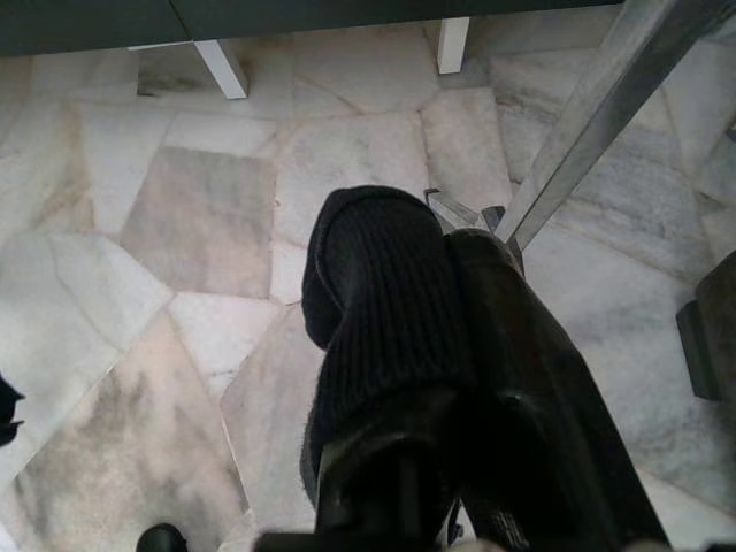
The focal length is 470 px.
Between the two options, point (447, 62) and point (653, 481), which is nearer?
point (653, 481)

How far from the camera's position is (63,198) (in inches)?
33.18

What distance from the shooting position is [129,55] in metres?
0.916

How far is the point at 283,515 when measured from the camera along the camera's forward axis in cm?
66.5

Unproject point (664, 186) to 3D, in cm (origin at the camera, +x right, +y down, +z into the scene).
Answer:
(48.4, -14.0, 76.0)

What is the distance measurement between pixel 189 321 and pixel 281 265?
0.570 feet

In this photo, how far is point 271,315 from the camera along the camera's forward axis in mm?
746

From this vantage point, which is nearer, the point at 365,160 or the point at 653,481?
the point at 653,481

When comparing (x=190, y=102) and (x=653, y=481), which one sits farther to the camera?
(x=190, y=102)

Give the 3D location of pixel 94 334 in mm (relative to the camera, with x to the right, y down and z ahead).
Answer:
(-450, 102, 763)

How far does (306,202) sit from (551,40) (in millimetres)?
537

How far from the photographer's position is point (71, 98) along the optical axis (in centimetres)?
90.1

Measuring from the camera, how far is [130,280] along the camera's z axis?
2.575ft

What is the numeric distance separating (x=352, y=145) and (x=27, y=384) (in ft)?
2.176

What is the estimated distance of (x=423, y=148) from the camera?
80.6cm

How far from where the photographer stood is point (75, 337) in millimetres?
765

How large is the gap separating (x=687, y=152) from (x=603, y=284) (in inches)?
11.00

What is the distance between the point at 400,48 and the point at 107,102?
22.39 inches

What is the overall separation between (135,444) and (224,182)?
447 millimetres

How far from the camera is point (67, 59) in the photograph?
0.929 metres

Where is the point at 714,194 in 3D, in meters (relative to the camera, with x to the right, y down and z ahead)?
(0.559, -0.125, 0.751)
